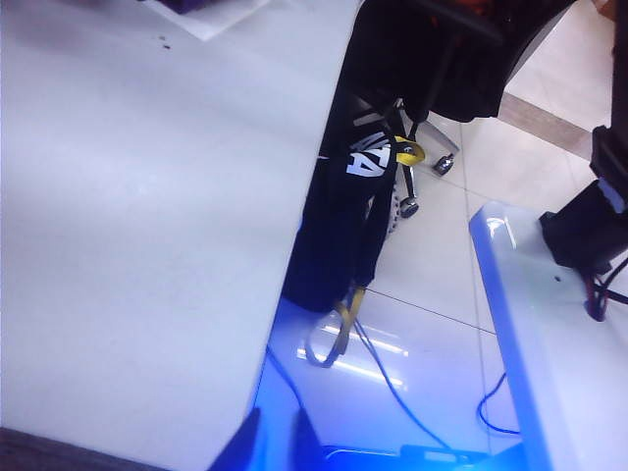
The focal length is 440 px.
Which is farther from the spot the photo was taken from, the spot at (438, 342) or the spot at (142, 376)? The spot at (438, 342).
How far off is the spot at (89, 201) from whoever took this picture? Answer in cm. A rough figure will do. 26 cm.
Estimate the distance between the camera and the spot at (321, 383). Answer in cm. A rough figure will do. 109 cm.
